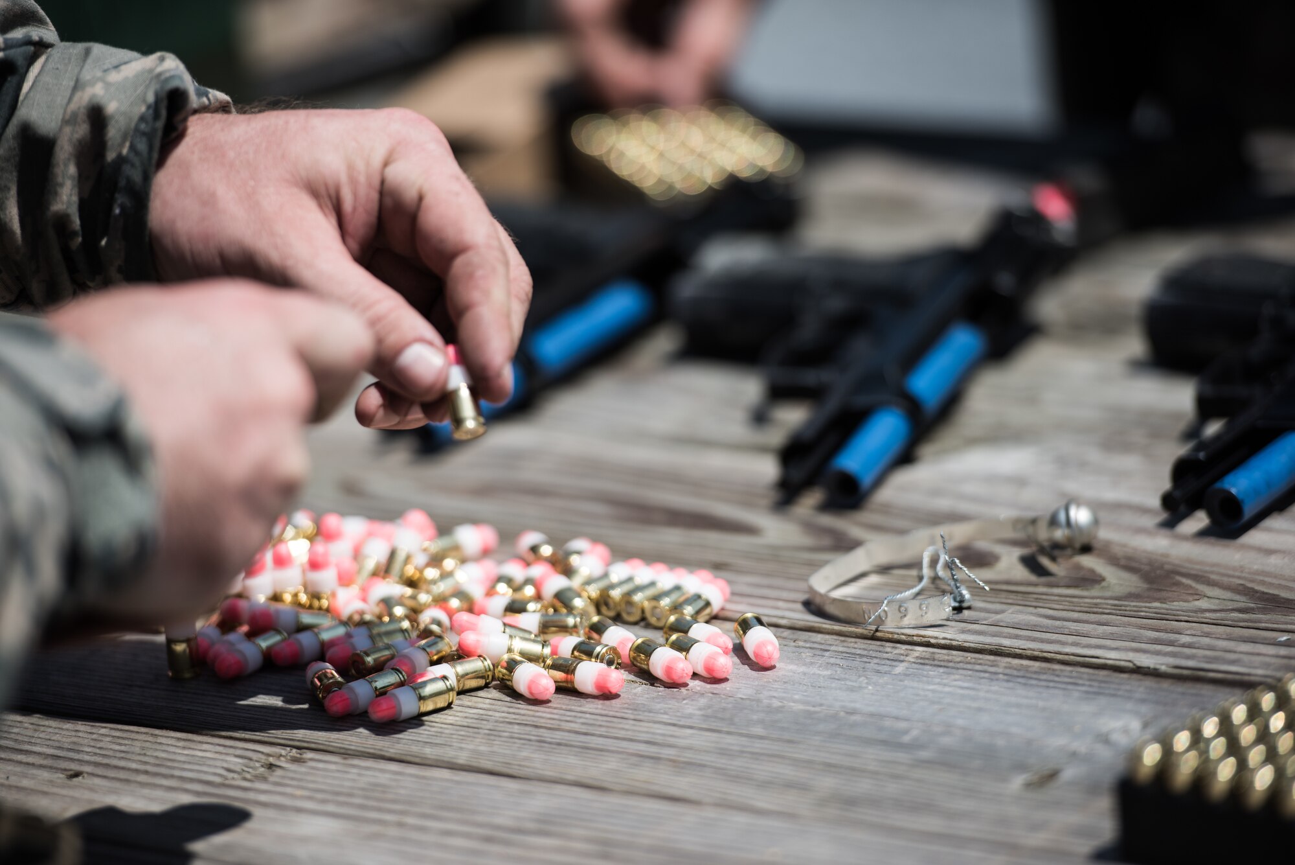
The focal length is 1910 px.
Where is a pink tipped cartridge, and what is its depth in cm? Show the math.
Position in the image: (450, 671)
Edges: (369, 714), (491, 663)
Apparent size = sqrt((491 - 369)**2 + (714 - 663)**2) = 132 px
True size ~ 3.2 cm
Distance from the camera = focal length * true size / apparent size = 1910 * 3.2 / 132 = 46.3 cm
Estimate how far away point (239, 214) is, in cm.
46.0
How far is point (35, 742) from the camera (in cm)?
45.1
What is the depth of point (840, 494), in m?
0.563
